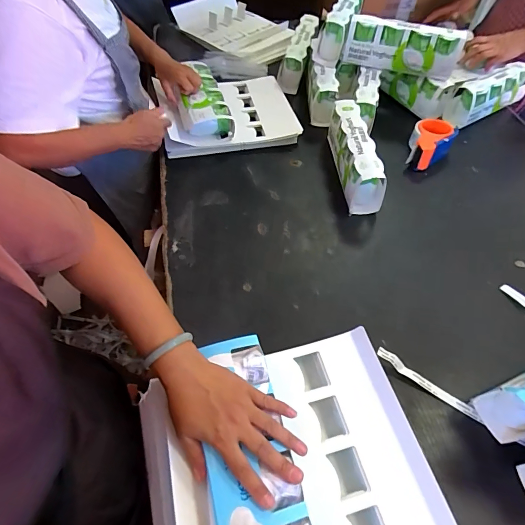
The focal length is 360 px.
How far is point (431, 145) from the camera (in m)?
0.853
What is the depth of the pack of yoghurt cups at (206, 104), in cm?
89.6
